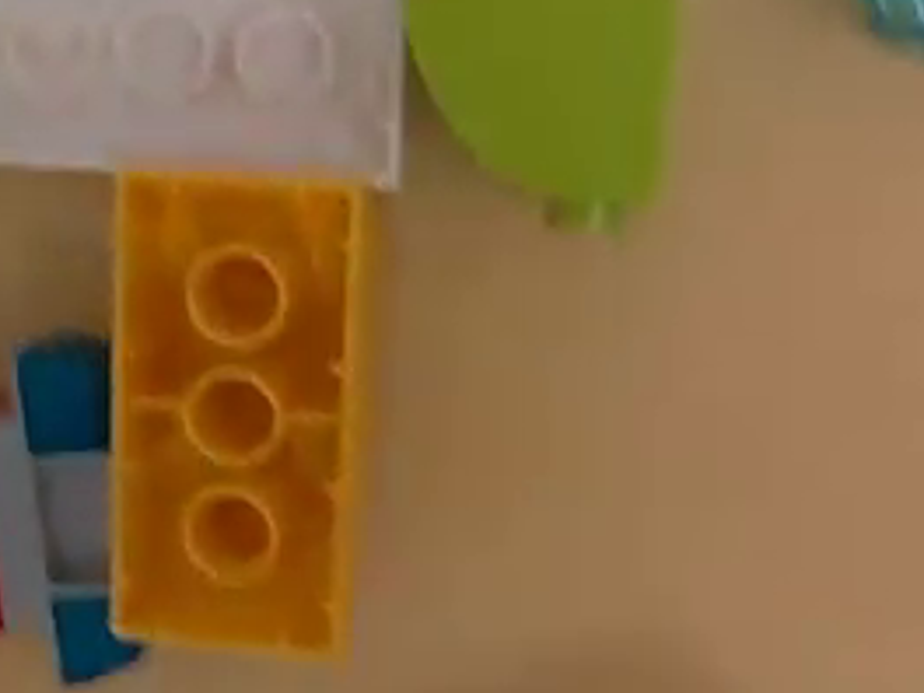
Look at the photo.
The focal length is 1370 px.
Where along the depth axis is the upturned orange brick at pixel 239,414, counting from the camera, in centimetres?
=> 18.5 cm
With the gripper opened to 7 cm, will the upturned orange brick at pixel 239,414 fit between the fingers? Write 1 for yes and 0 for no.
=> 1
